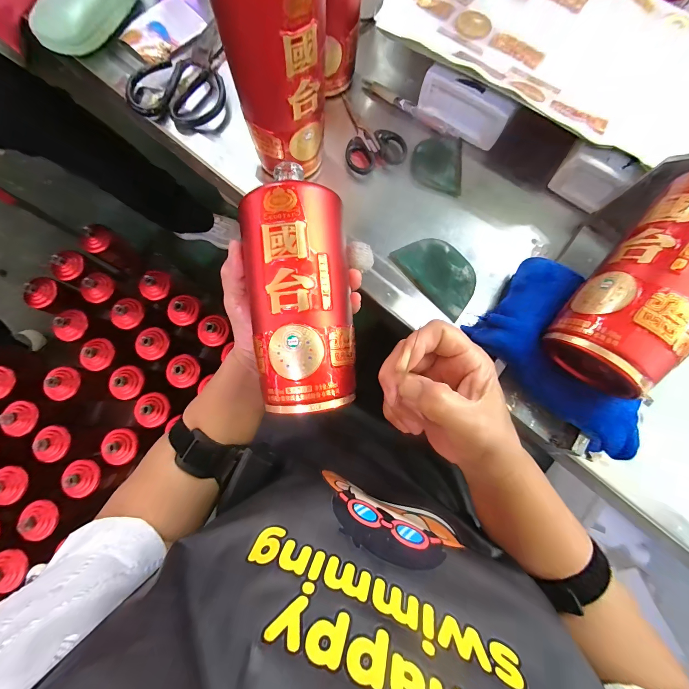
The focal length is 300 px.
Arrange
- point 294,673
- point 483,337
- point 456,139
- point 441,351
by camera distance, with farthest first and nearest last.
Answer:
point 456,139 → point 483,337 → point 441,351 → point 294,673

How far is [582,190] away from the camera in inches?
12.95

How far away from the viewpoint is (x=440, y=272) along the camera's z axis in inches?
12.47

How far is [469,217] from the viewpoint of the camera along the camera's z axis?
13.53 inches

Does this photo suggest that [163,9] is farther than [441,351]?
Yes

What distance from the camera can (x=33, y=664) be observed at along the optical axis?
13.7 cm

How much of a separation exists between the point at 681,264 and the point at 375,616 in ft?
0.939

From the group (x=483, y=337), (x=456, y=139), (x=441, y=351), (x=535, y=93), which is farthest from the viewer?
(x=456, y=139)

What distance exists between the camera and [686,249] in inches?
7.90

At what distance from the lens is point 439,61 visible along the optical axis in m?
0.327

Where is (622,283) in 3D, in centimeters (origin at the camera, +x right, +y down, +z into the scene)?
(19.9, -4.4, 21.5)

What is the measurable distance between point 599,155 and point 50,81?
1.172 m

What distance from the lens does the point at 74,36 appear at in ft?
1.135

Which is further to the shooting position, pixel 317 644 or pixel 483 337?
pixel 483 337

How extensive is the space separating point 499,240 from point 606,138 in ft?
0.427

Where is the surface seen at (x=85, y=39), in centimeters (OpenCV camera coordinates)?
(-30.6, -36.1, 35.4)

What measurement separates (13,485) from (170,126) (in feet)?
2.700

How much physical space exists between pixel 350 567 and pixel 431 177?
380 millimetres

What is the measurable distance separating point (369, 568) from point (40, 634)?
0.543 feet

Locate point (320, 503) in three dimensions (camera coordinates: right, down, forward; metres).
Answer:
(-0.017, 0.112, 0.210)

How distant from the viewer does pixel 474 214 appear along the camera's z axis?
0.345m

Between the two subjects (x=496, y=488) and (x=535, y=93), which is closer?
(x=496, y=488)

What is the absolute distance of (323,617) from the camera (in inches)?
5.76
